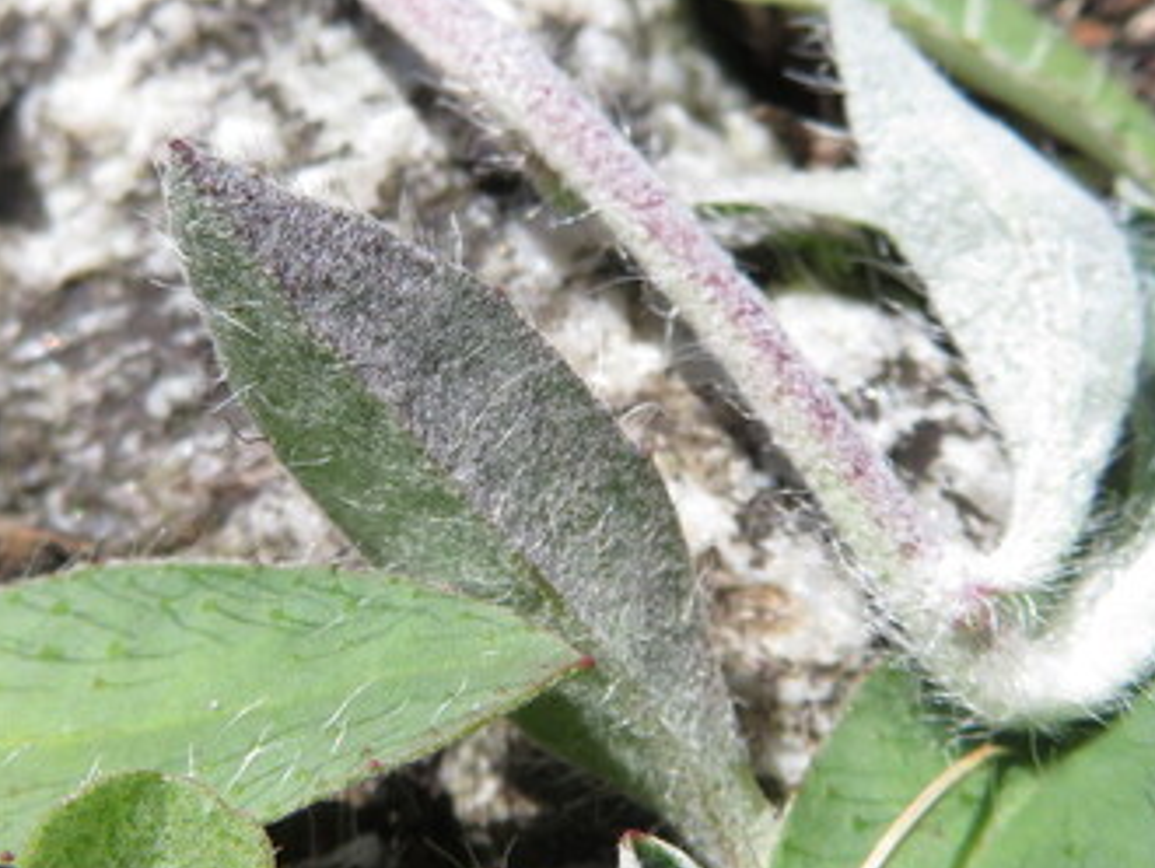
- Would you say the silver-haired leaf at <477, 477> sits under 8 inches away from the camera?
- yes
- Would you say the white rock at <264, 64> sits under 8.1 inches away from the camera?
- yes
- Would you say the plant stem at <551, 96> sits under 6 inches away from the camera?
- yes
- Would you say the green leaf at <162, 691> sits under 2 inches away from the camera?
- no
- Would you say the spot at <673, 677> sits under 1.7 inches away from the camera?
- no
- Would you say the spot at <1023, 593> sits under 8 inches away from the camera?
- yes
